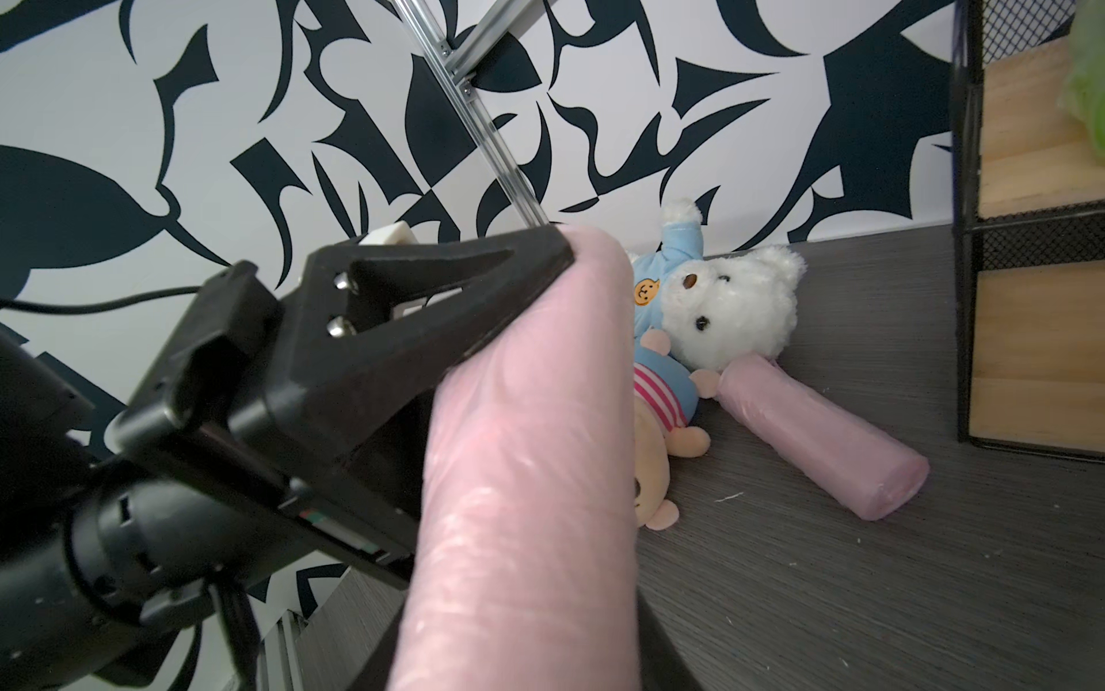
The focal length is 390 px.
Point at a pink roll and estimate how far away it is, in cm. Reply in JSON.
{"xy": [872, 473], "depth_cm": 23.9}
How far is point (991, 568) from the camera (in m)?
0.214
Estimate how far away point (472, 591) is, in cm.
6.8
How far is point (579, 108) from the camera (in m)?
0.582
